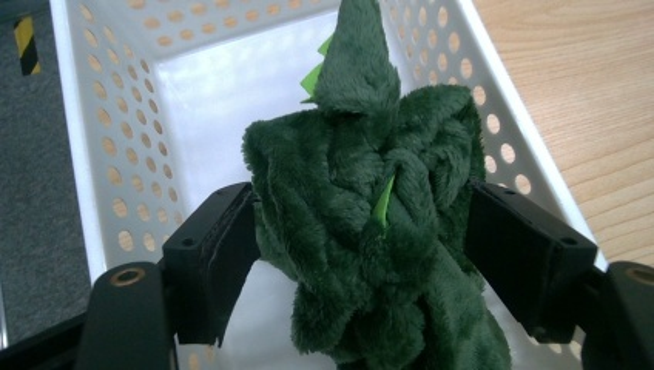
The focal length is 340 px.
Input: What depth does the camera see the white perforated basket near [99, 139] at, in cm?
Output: 13.8 cm from the camera.
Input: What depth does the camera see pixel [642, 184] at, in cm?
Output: 19.6 cm from the camera.
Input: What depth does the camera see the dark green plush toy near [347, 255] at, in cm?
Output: 10.3 cm from the camera.
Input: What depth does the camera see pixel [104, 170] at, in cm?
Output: 13.5 cm from the camera.
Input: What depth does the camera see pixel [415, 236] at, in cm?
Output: 9.8 cm from the camera.
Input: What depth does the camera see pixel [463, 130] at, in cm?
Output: 14.5 cm from the camera.
